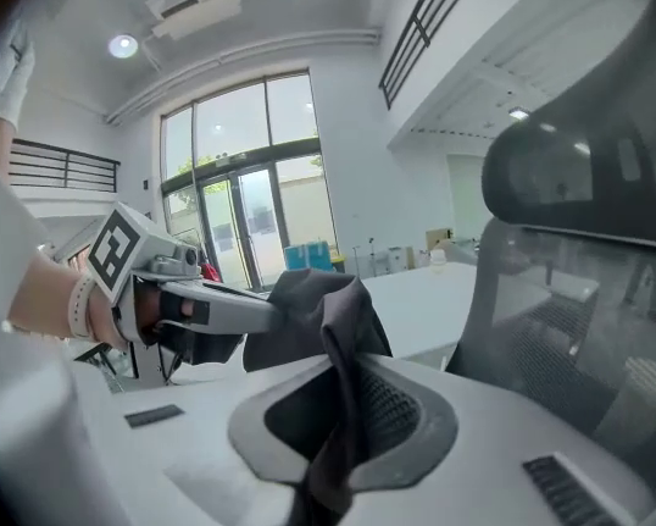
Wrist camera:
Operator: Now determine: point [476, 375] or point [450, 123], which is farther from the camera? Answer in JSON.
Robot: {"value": "point [450, 123]"}
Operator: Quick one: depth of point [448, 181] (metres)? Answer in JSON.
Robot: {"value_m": 2.86}
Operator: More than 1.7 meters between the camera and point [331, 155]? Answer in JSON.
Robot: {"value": true}
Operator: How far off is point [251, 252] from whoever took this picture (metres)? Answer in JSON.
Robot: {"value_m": 3.39}
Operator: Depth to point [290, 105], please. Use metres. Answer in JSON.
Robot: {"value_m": 2.83}
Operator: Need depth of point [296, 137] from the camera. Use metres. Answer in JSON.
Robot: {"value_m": 2.96}
